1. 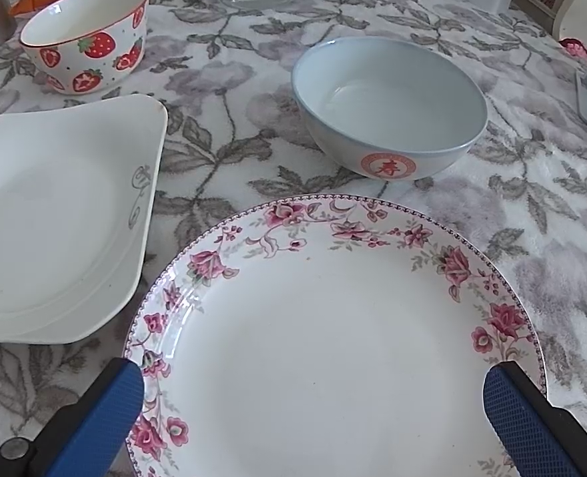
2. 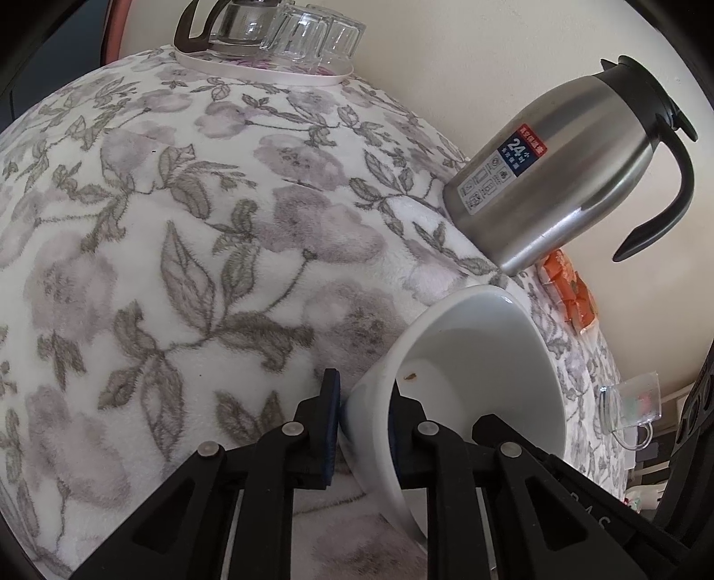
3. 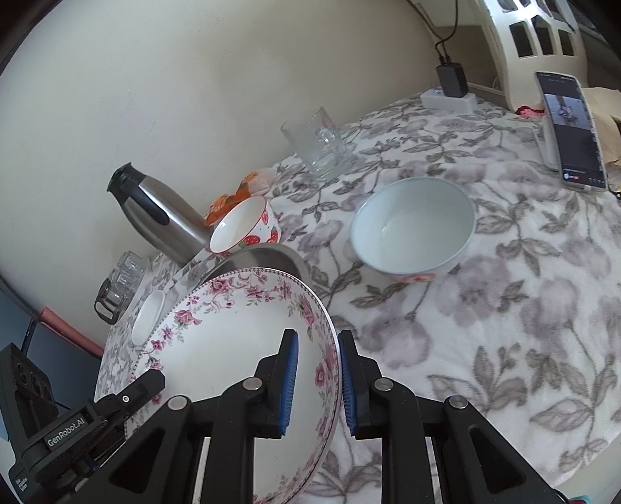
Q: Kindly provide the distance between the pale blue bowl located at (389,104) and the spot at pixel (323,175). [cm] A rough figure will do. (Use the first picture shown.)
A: 7 centimetres
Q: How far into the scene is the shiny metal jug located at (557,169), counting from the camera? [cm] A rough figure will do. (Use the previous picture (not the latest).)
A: 15 centimetres
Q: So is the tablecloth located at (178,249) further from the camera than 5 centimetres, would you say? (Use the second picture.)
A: Yes
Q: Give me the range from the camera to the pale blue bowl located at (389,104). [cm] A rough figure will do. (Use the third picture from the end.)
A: 25 centimetres
